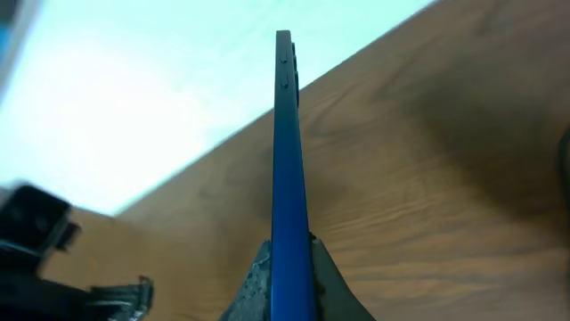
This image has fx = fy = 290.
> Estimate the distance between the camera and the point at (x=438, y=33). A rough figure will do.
37 cm.
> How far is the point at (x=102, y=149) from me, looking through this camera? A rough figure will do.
65 cm.
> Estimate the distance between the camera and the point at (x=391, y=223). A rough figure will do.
30 cm.
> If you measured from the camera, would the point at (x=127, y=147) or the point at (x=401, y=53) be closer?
The point at (x=401, y=53).
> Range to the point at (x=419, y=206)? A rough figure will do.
29 cm.
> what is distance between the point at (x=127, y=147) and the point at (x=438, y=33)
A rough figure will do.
62 cm.
